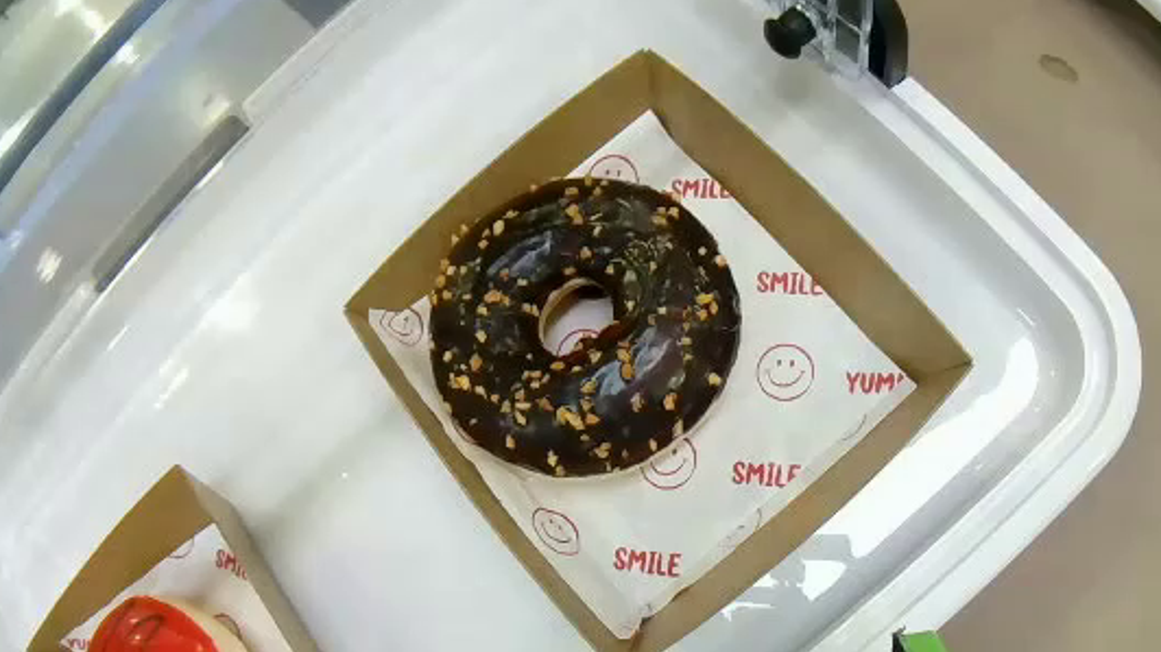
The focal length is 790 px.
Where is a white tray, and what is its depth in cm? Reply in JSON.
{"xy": [214, 363], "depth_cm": 27.7}
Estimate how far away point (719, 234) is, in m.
0.25
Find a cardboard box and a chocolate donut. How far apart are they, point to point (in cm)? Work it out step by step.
Cardboard box: at (830, 249), depth ≈ 23.0 cm
Chocolate donut: at (592, 411), depth ≈ 21.1 cm
Difference across the image ≈ 8.5 cm
Depth difference = 23.0 - 21.1 = 1.9 cm
Total distance = √(difference across the image² + depth difference²) = √(8.5² + 1.9²) = 8.7 cm
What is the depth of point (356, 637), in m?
0.25
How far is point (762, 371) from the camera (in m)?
0.24
